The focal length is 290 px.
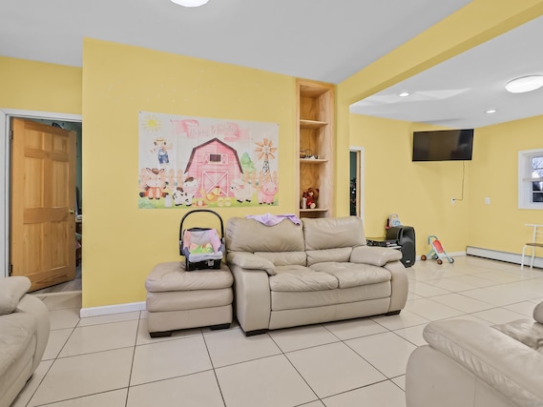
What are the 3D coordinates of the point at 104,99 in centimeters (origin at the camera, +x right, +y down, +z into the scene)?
(-167, -104, 289)

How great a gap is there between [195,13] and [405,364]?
3198 mm

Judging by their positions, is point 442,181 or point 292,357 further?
point 442,181

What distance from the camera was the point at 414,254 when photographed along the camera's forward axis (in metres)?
4.92

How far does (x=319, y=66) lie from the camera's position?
3.36m

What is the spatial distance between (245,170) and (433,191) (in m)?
4.24

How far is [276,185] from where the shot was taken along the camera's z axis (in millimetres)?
3558

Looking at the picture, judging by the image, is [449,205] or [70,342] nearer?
[70,342]

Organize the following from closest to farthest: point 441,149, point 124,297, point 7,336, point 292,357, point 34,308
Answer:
point 7,336
point 34,308
point 292,357
point 124,297
point 441,149

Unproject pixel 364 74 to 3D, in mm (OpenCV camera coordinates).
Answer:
(1102, -1529, 3390)

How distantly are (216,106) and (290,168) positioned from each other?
1.15 meters

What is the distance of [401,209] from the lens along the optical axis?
5.45m

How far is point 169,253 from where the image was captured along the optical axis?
3142 mm

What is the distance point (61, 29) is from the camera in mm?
2644

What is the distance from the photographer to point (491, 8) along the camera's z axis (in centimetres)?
207

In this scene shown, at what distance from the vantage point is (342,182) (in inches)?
152

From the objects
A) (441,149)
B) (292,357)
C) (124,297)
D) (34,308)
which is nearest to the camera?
(34,308)

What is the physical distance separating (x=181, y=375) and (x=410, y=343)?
178cm

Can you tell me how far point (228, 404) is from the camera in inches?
64.1

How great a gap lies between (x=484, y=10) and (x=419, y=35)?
1.90ft

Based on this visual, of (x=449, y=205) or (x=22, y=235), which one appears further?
(x=449, y=205)

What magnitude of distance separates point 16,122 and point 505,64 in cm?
554

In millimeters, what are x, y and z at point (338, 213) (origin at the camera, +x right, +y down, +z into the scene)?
(906, 130, 3863)
